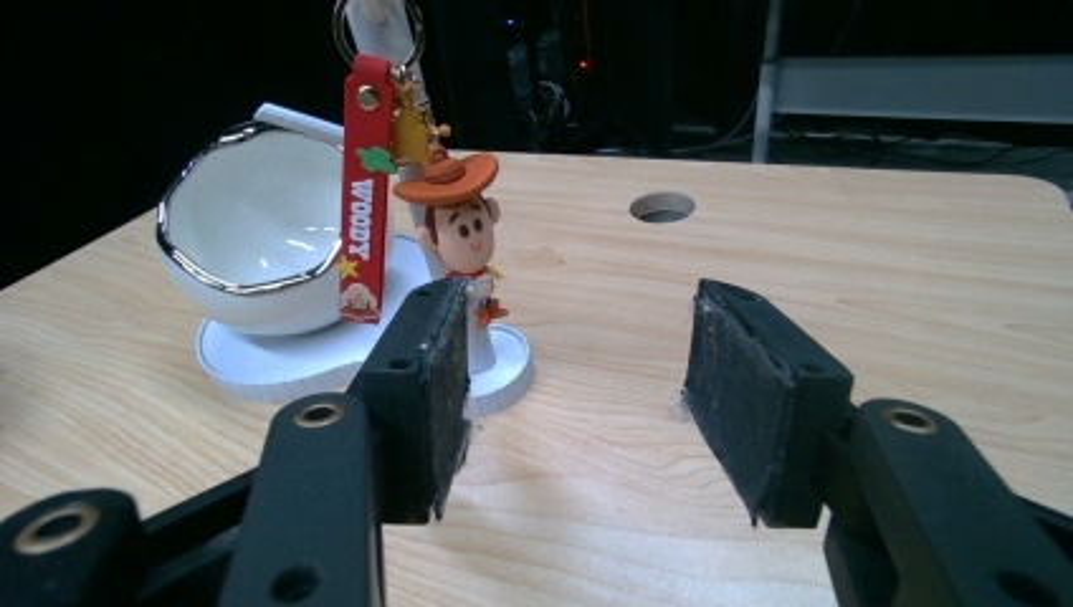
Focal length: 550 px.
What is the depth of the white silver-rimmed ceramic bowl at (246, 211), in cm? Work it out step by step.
Physical size ≈ 12.5 cm
Opposite edges: (249, 122), (249, 332)
Size in the image = 332 − 122 = 210 px
Distance = focal length × physical size / size in the image = 550 × 12.5 / 210 = 32.7 cm
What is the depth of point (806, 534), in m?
0.212
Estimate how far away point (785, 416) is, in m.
0.074
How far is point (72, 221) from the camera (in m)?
0.900
